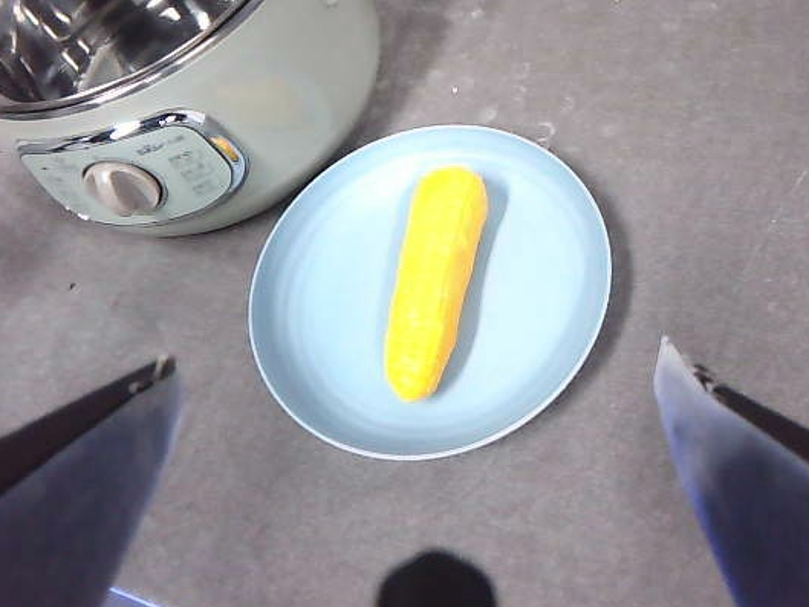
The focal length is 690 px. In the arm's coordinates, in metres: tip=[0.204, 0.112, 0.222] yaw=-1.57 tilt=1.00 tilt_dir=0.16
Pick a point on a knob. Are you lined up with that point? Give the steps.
Knob: pixel (123, 187)
Going straight down, the gripper lands at: (535, 572)
Gap right in the picture ≈ -0.196 m
Gap up in the picture ≈ 0.182 m
Picture right, in the arm's axes = (cos(yaw), sin(yaw)) = (cos(-1.57), sin(-1.57)) = (0.001, -1.000)
Picture up, in the arm's axes = (-sin(yaw), cos(yaw)) = (1.000, 0.001)
Move = gap right · picture right + gap up · picture up = -0.196 · (0.001, -1.000) + 0.182 · (1.000, 0.001) = (0.182, 0.196) m
Goal = tip + move = (0.204, 0.112) + (0.182, 0.196) = (0.386, 0.308) m
Length of the move = √(0.182² + 0.196²) = 0.267 m
Lined up (within 0.02 m)? 0.267 ≥ 0.02, so no
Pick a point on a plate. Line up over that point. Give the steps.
Plate: pixel (326, 268)
Going straight down, the gripper lands at: (535, 572)
Gap right in the picture ≈ -0.107 m
Gap up in the picture ≈ 0.165 m
Picture right, in the arm's axes = (cos(yaw), sin(yaw)) = (cos(-1.57), sin(-1.57)) = (0.001, -1.000)
Picture up, in the arm's axes = (-sin(yaw), cos(yaw)) = (1.000, 0.001)
Move = gap right · picture right + gap up · picture up = -0.107 · (0.001, -1.000) + 0.165 · (1.000, 0.001) = (0.165, 0.107) m
Goal = tip + move = (0.204, 0.112) + (0.165, 0.107) = (0.369, 0.219) m
Length of the move = √(0.165² + 0.107²) = 0.197 m
Lined up before moving (within 0.02 m)? 0.197 ≥ 0.02, so no
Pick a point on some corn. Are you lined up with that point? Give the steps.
Corn: pixel (448, 213)
Going straight down, the gripper lands at: (535, 572)
Gap right in the picture ≈ -0.026 m
Gap up in the picture ≈ 0.167 m
Picture right, in the arm's axes = (cos(yaw), sin(yaw)) = (cos(-1.57), sin(-1.57)) = (0.001, -1.000)
Picture up, in the arm's axes = (-sin(yaw), cos(yaw)) = (1.000, 0.001)
Move = gap right · picture right + gap up · picture up = -0.026 · (0.001, -1.000) + 0.167 · (1.000, 0.001) = (0.167, 0.026) m
Goal = tip + move = (0.204, 0.112) + (0.167, 0.026) = (0.371, 0.138) m
Length of the move = √(0.167² + 0.026²) = 0.169 m
Lined up (within 0.02 m)? 0.169 ≥ 0.02, so no
